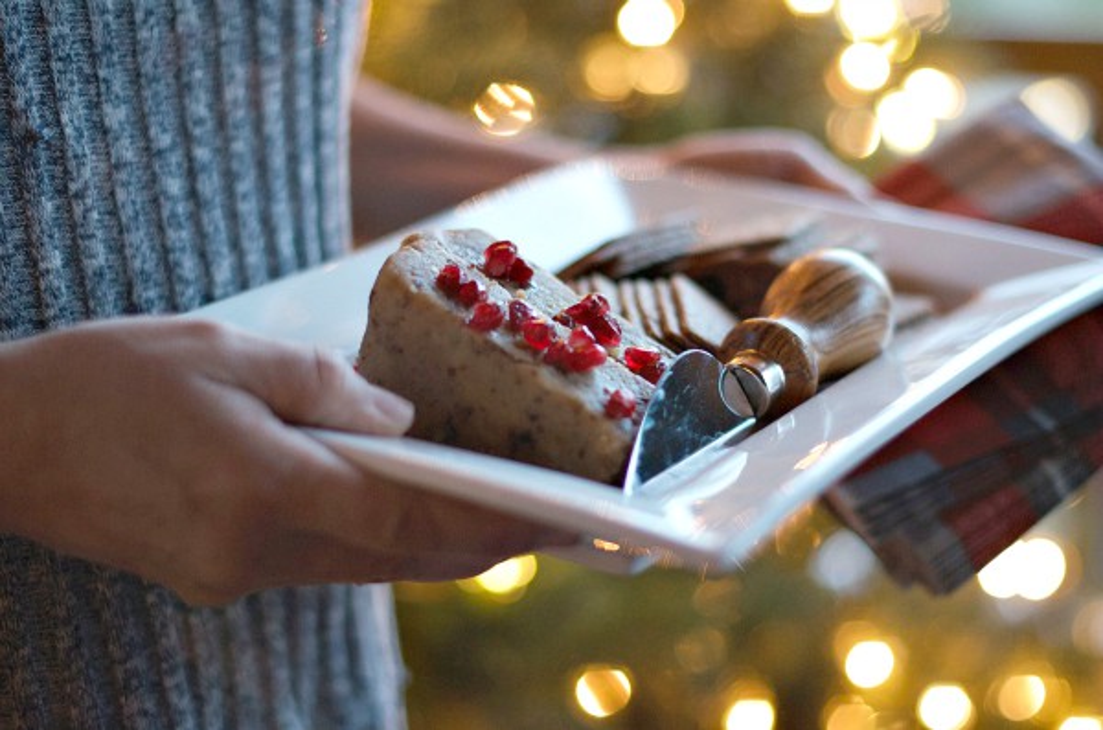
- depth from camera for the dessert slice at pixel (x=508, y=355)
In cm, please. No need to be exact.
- 63 cm
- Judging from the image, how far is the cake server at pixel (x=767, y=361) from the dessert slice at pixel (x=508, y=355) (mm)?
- 100 mm
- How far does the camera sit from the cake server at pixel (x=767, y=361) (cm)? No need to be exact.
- 68 cm
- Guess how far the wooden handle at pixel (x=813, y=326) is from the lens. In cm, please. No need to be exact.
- 71 cm
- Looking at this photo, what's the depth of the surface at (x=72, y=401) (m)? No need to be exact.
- 0.60 m
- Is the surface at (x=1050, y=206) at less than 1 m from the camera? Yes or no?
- yes
